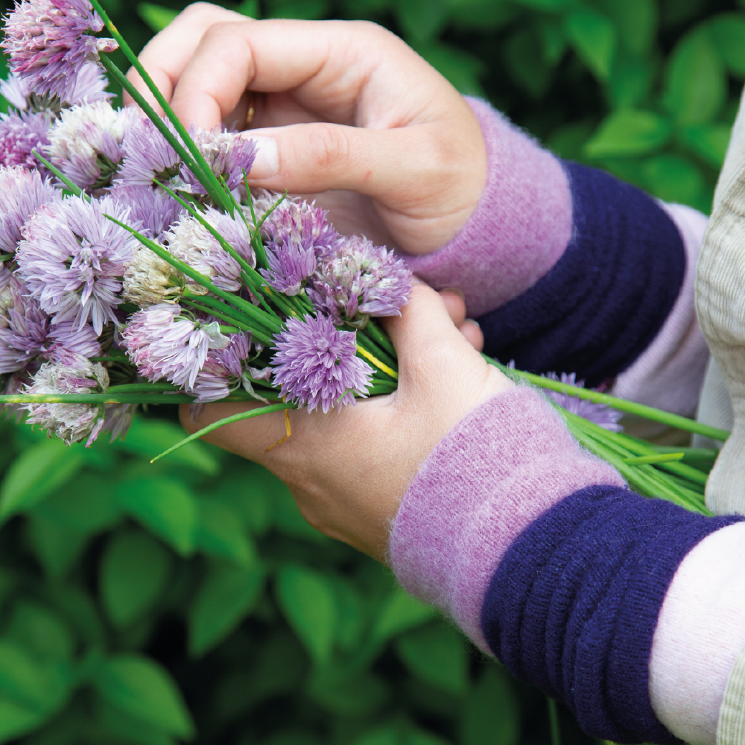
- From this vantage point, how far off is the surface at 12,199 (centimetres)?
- 37.6 centimetres
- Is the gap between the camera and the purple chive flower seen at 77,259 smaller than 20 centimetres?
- no
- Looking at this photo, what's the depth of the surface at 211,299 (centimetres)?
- 37.3 centimetres
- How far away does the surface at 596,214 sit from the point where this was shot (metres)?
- 0.494 metres
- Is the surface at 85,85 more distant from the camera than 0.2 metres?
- yes
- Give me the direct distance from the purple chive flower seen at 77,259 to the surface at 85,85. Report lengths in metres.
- 0.085 metres
